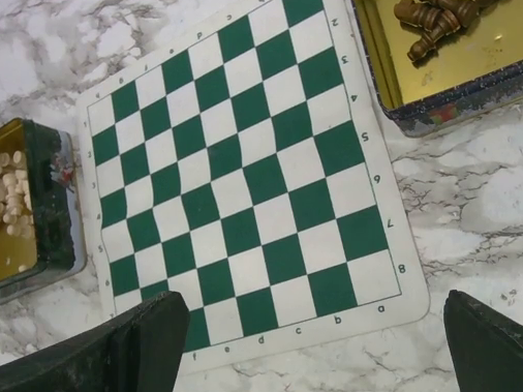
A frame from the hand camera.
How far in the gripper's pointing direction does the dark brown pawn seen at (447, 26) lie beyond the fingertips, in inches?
10.2 in
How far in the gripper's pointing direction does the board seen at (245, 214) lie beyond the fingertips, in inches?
8.0 in
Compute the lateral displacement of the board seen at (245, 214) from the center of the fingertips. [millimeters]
70 mm left
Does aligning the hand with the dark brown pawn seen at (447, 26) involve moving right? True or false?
true
